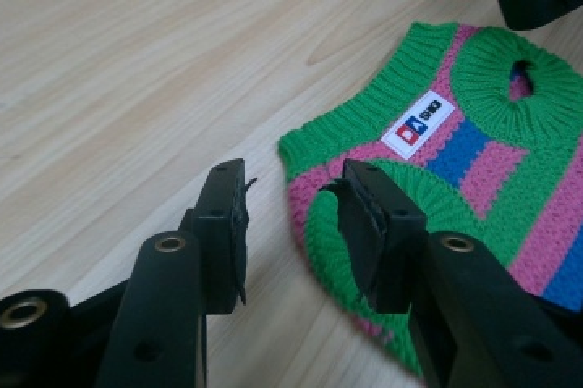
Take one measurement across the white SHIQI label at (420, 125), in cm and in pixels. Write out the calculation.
Real span ~ 1.5 cm
Opposite edges: (406, 111), (430, 135)
Span in the image = sqrt((430 - 406)**2 + (135 - 111)**2) = 34 px
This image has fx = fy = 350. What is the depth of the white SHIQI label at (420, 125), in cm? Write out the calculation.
Distance from the camera = focal length * real span / span in the image = 350 * 1.5 / 34 = 15.4 cm
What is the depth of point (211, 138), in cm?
15.2
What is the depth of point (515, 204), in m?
0.14
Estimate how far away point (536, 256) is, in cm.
12.8
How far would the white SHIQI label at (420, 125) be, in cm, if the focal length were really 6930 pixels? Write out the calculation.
Distance from the camera = focal length * real span / span in the image = 6930 * 1.5 / 34 = 305.7 cm
